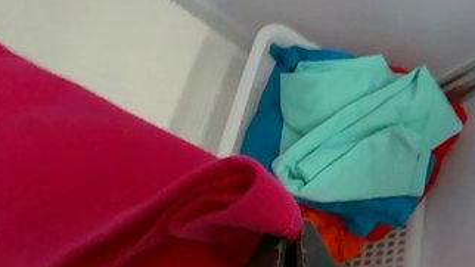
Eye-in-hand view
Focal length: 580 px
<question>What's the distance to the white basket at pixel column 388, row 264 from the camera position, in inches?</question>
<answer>It's 25.6 inches away.</answer>
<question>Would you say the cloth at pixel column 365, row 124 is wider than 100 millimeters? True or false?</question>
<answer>True</answer>
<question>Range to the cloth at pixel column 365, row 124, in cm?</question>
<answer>Roughly 61.8 centimeters.</answer>
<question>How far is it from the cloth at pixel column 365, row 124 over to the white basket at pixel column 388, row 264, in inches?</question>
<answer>The distance is about 6.4 inches.</answer>
